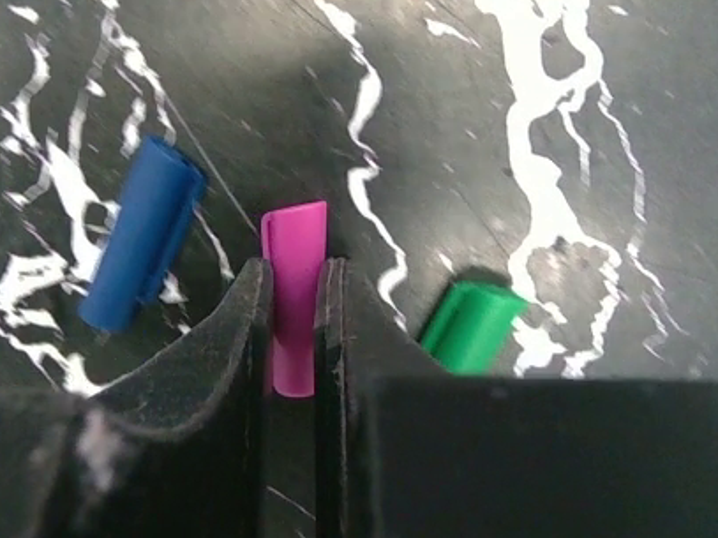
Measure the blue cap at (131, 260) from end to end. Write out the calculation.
True size ≈ 4.1 cm
Edges: (102, 329), (179, 152)
Size in the image = √((179 - 102)² + (329 - 152)²) = 193 px
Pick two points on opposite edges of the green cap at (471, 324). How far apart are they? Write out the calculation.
True size ≈ 1.5 cm
Edges: (440, 306), (502, 343)
Size in the image = √((502 - 440)² + (343 - 306)²) = 72 px
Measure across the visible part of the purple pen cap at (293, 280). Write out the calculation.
True size ≈ 4.1 cm
Edges: (293, 207), (293, 396)
Size in the image = 396 - 207 = 189 px
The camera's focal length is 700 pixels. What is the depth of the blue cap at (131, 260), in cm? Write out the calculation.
Depth = focal length · true size / size in the image = 700 · 4.1 / 193 = 14.9 cm
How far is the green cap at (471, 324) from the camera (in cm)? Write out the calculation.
Depth = focal length · true size / size in the image = 700 · 1.5 / 72 = 14.6 cm
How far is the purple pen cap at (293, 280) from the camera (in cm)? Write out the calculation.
Depth = focal length · true size / size in the image = 700 · 4.1 / 189 = 15.2 cm
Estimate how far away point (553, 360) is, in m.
0.158
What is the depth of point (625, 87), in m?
0.147
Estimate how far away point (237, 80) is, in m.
0.146
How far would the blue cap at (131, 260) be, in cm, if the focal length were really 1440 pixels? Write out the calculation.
Depth = focal length · true size / size in the image = 1440 · 4.1 / 193 = 30.6 cm
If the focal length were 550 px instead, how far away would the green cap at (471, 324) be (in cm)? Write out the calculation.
Depth = focal length · true size / size in the image = 550 · 1.5 / 72 = 11.5 cm
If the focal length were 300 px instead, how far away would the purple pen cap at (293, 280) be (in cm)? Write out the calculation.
Depth = focal length · true size / size in the image = 300 · 4.1 / 189 = 6.5 cm
